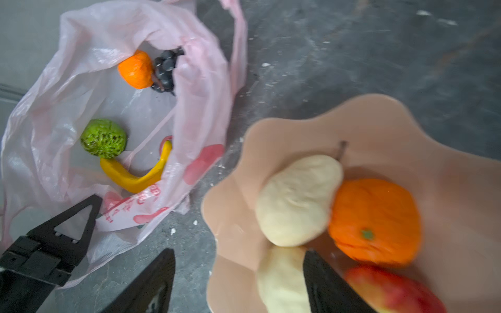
1. Write the position of the red apple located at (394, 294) relative to the camera as x, y, z, in cm, using the axes x right, y up, z backward.
10.3, -8.6, -11.7
2. Give me the position of the green ball, taking the gripper's closed fingertip point as the reference, in cm along the camera axes (x right, y up, z backward).
-24.5, 8.2, -22.3
